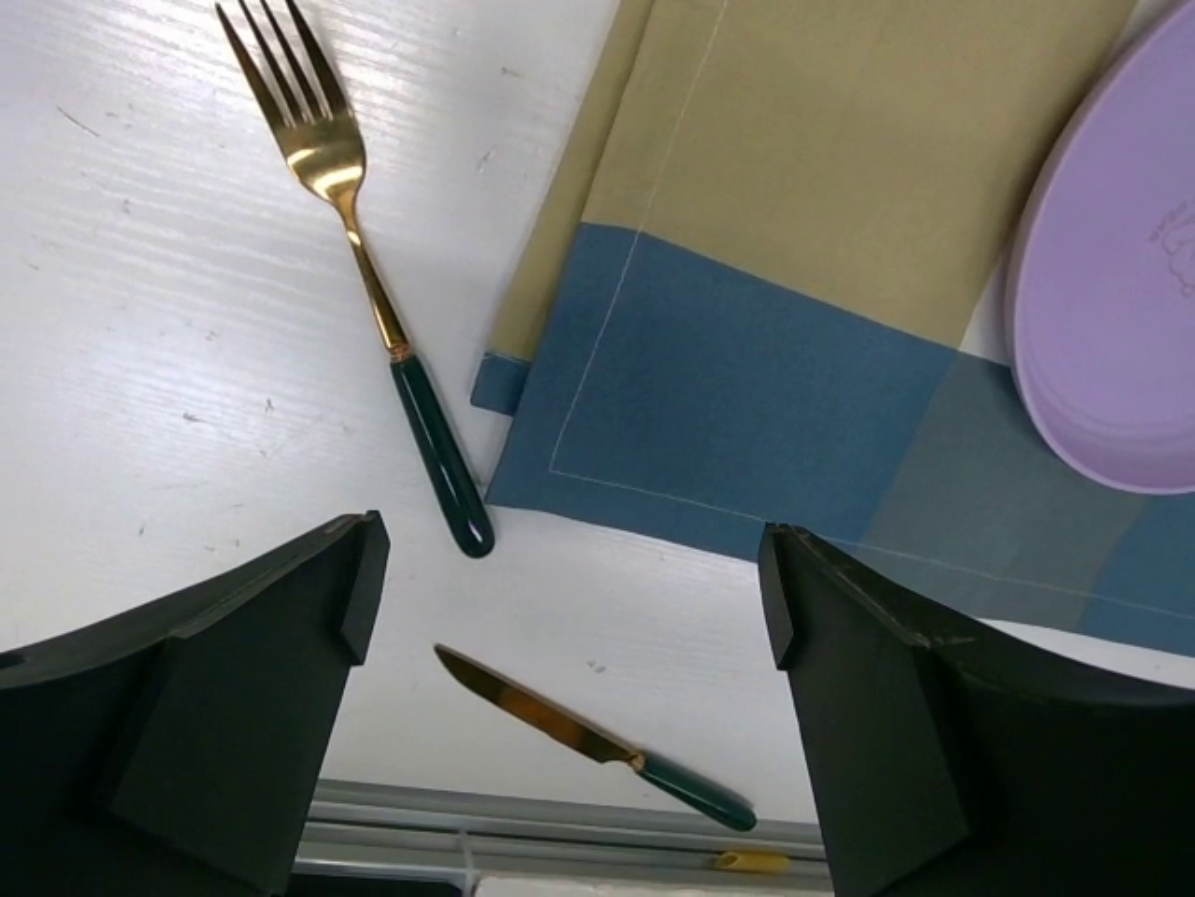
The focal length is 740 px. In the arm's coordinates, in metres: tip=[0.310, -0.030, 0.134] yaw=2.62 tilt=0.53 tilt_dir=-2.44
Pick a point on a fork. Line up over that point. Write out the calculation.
Fork: at (318, 135)
Where the gripper would land: (516, 374)
Error right in the picture: about -0.056 m
Error up in the picture: about 0.077 m
Picture right, in the arm's axes = (cos(yaw), sin(yaw)) = (cos(2.62), sin(2.62)) = (-0.867, 0.498)
Picture up, in the arm's axes = (-sin(yaw), cos(yaw)) = (-0.498, -0.867)
Move = error right * picture right + error up * picture up = -0.056 * (-0.867, 0.498) + 0.077 * (-0.498, -0.867) = (0.010, -0.095) m
Target = tip + move = (0.310, -0.030) + (0.010, -0.095) = (0.320, -0.125) m
Distance to move = sqrt(0.010^2 + (-0.095)^2) = 0.096 m
Lined up before the move (within 0.02 m)? 0.096 >= 0.02, so no
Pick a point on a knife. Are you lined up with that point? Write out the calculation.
Knife: at (508, 696)
Where the gripper would land: (516, 374)
Error right in the picture: about -0.008 m
Error up in the picture: about -0.147 m
Picture right, in the arm's axes = (cos(yaw), sin(yaw)) = (cos(2.62), sin(2.62)) = (-0.867, 0.498)
Picture up, in the arm's axes = (-sin(yaw), cos(yaw)) = (-0.498, -0.867)
Move = error right * picture right + error up * picture up = -0.008 * (-0.867, 0.498) + (-0.147) * (-0.498, -0.867) = (0.080, 0.123) m
Target = tip + move = (0.310, -0.030) + (0.080, 0.123) = (0.390, 0.093) m
Distance to move = sqrt(0.080^2 + 0.123^2) = 0.147 m
Lined up (within 0.02 m)? 0.147 >= 0.02, so no
